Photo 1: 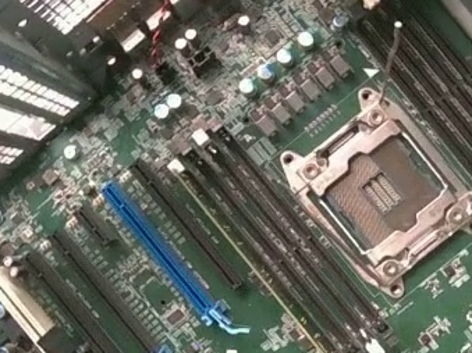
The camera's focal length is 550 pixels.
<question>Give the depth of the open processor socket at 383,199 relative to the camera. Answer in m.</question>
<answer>0.302</answer>
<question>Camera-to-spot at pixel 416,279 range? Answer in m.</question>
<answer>0.300</answer>
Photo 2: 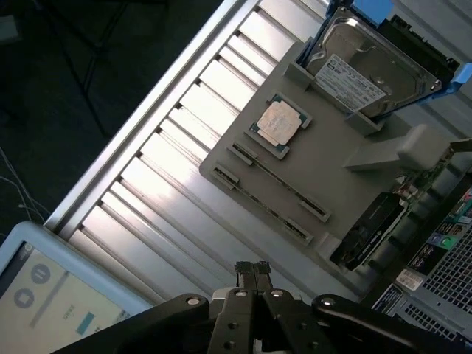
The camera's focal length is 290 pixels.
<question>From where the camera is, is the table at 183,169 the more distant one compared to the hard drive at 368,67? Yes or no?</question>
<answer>Yes.</answer>
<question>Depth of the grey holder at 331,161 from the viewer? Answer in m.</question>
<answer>0.360</answer>
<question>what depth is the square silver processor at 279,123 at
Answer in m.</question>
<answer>0.348</answer>
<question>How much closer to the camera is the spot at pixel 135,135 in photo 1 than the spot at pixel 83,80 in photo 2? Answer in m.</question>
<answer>0.838</answer>
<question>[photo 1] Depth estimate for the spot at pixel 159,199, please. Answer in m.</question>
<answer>0.312</answer>
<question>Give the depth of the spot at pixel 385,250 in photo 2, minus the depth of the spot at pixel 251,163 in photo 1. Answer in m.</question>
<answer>0.058</answer>
